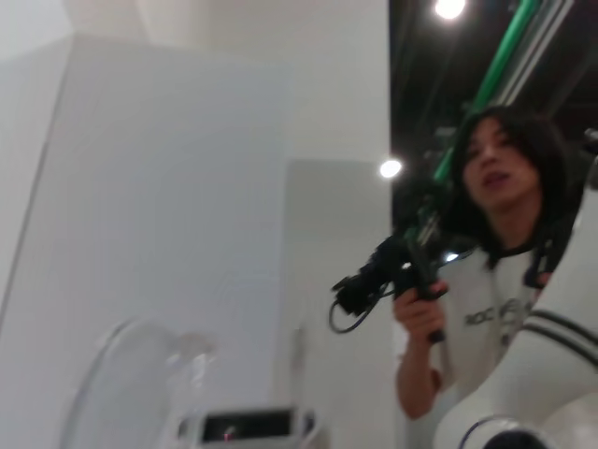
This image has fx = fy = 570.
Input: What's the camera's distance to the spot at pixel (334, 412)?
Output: Around 165 centimeters
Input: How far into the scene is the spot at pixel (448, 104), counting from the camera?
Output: Around 455 centimeters
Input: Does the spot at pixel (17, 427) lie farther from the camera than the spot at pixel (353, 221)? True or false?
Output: False
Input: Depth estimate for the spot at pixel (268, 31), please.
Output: Around 237 centimeters
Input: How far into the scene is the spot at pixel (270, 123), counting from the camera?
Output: Around 101 centimeters
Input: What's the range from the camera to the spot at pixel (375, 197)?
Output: Around 203 centimeters
